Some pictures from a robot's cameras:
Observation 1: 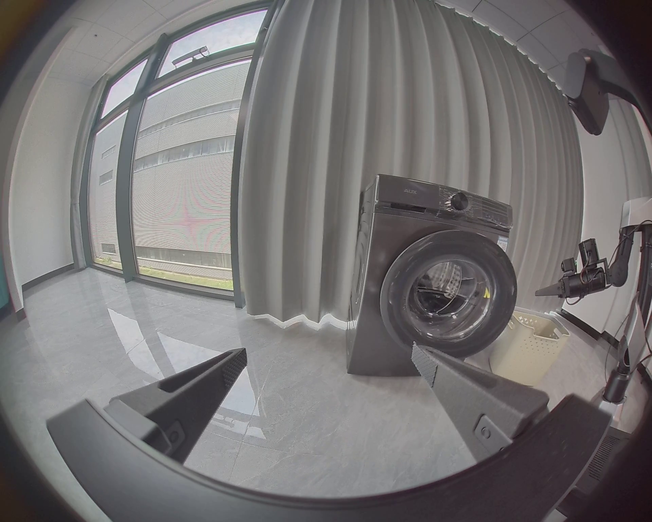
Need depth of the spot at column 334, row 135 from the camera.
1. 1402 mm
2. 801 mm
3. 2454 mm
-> 2.
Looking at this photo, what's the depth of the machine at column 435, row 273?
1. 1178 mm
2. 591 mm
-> 2.
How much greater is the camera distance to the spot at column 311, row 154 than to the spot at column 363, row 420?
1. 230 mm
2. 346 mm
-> 2.
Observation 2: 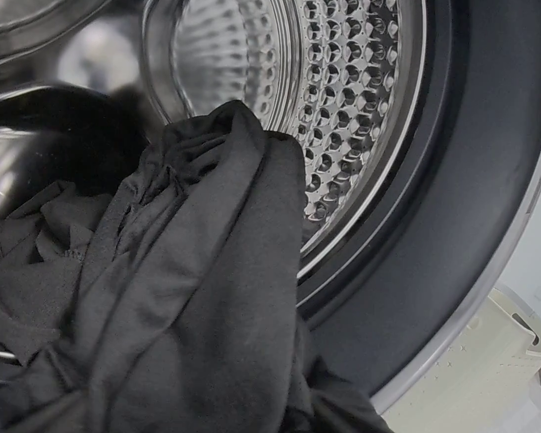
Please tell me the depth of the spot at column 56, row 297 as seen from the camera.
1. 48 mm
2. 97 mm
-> 2.
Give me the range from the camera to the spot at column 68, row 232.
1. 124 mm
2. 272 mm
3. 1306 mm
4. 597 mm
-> 1.
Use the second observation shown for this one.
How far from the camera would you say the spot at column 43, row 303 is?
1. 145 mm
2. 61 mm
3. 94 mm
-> 3.
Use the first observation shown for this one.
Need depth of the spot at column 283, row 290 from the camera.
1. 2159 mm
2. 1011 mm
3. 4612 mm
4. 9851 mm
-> 2.
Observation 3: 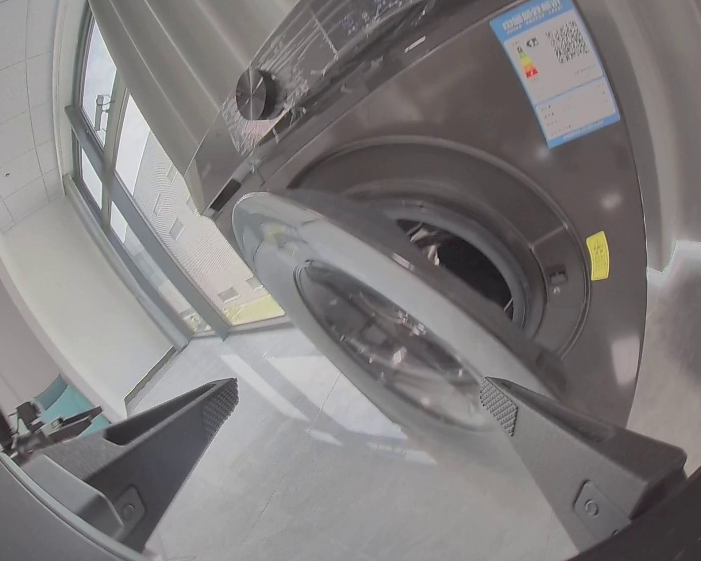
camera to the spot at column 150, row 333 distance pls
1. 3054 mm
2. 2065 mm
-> 1.
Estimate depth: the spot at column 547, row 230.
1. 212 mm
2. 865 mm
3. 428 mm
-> 1.
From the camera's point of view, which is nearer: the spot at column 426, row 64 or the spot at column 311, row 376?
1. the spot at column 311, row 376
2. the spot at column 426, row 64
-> 2.
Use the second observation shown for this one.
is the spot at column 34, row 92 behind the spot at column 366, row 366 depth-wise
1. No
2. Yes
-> 2.
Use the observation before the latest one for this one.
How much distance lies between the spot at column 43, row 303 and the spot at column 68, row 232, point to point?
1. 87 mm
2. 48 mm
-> 2.
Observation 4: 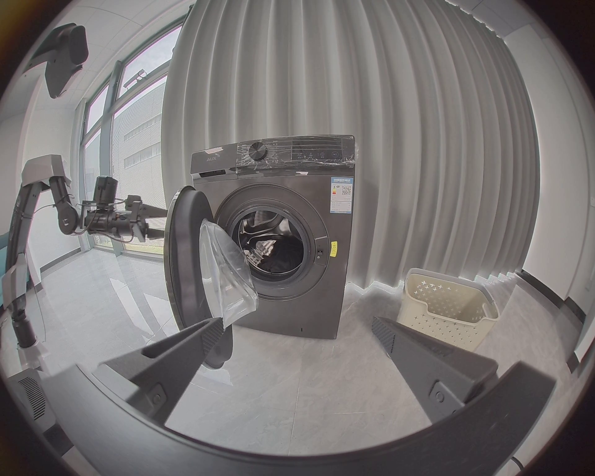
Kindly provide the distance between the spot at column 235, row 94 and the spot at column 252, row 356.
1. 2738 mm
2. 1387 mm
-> 2.
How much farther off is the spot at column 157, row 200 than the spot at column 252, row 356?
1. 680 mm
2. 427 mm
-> 1.
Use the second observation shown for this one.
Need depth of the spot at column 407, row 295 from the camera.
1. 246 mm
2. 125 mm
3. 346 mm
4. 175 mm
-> 2.
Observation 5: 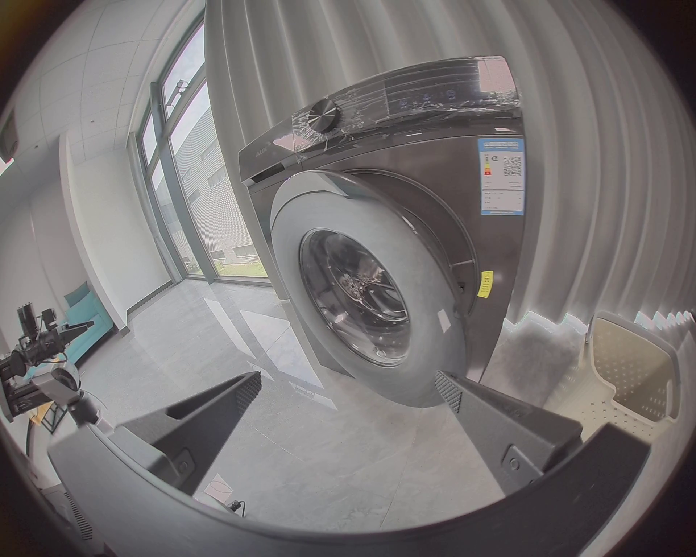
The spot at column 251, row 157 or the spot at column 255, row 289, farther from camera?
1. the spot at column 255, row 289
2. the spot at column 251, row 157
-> 1.
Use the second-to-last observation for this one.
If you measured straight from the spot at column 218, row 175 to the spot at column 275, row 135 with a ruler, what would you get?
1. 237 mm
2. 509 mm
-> 2.
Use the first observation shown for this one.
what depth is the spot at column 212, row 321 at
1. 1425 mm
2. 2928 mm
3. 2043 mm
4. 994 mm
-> 4.
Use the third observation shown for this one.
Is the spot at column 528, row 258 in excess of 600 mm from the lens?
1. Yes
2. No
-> 2.
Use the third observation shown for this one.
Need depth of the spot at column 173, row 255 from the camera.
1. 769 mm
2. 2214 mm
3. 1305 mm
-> 2.
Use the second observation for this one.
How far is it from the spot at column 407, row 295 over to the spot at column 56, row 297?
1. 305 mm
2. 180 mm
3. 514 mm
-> 2.
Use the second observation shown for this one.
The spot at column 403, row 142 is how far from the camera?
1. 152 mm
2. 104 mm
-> 1.
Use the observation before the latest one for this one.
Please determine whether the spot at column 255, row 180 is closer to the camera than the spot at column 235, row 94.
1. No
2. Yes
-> 2.
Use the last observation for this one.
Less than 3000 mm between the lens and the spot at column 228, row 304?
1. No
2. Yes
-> 2.
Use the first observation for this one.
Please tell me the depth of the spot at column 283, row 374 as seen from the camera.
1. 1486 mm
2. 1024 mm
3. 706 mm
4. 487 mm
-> 3.
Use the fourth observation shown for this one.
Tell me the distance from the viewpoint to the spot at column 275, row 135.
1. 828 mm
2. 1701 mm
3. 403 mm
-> 1.
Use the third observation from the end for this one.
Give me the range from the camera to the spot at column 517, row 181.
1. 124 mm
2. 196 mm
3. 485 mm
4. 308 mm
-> 2.
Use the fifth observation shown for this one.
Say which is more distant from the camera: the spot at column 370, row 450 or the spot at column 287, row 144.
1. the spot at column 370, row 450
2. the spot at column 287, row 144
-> 1.
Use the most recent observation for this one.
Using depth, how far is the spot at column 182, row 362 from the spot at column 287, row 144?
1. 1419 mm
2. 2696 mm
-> 1.
